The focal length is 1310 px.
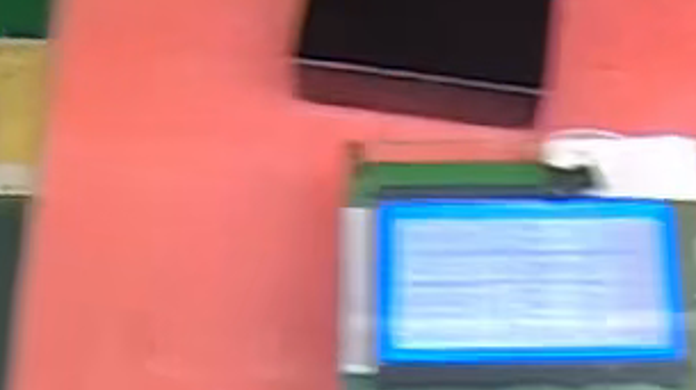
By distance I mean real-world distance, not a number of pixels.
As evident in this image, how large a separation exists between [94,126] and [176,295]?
55mm

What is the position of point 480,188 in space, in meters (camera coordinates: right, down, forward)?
(0.034, -0.002, 0.332)

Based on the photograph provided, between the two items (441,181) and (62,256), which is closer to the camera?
(441,181)

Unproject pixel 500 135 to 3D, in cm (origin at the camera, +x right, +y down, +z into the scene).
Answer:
(4.4, -1.7, 37.2)

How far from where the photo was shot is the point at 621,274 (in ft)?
1.066

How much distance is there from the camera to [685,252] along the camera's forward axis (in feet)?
1.076

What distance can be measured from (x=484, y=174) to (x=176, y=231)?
0.094m

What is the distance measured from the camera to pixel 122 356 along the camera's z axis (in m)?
0.370

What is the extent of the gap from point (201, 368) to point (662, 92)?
155mm

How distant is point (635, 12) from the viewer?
0.385 metres

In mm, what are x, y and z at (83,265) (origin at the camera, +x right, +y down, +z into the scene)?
(-74, 20, 375)

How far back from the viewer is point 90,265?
1.231ft

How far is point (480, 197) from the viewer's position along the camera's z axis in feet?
1.090

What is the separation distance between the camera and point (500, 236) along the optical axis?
0.331 m

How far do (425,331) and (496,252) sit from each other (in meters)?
0.027

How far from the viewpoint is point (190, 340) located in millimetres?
367

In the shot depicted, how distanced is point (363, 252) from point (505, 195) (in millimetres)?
39

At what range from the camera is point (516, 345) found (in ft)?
1.058

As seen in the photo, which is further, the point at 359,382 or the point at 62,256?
the point at 62,256

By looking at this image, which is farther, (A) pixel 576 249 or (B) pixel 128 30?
(B) pixel 128 30

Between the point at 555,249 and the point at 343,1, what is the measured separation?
102mm
